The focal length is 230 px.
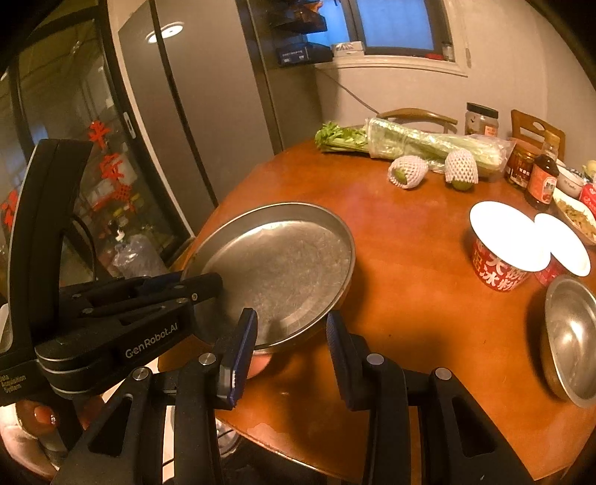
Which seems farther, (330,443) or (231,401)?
(330,443)

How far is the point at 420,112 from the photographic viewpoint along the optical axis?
96.2cm

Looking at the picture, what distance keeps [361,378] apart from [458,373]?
13.4cm

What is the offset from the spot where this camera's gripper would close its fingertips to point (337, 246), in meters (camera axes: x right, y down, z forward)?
(0.032, -0.044, 0.046)

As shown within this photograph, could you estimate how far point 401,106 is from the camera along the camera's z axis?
103.2 cm

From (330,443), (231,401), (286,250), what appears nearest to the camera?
(231,401)

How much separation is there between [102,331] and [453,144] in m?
0.48

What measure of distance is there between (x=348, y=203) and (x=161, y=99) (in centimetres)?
121.8

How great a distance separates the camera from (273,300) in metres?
0.16

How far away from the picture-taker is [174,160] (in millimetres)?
1162

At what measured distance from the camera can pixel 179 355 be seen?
7.39 inches

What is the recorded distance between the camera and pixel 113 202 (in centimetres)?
114.1

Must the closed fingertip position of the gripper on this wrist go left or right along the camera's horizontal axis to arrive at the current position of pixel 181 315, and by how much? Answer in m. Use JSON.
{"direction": "left", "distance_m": 0.052}

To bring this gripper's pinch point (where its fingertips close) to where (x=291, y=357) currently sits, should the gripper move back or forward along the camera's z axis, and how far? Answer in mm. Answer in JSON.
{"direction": "forward", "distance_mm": 48}

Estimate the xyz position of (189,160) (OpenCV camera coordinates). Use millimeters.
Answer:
(-580, -525, 1110)

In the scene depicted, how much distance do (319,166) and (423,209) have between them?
23.3 cm

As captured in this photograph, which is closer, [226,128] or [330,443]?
[330,443]

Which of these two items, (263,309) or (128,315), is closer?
(128,315)

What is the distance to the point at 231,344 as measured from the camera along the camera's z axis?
0.09m

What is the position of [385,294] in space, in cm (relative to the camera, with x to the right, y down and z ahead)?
(8.6, 3.7, 20.3)

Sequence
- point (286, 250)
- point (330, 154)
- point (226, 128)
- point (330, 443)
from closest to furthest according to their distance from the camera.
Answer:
point (330, 443) → point (286, 250) → point (330, 154) → point (226, 128)

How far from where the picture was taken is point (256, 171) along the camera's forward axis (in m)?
0.48

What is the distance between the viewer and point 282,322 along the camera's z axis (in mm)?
147

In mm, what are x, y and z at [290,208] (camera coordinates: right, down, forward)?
(-3, -42, 205)

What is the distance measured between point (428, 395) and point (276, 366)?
135mm

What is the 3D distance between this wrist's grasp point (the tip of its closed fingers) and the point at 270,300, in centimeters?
3.9
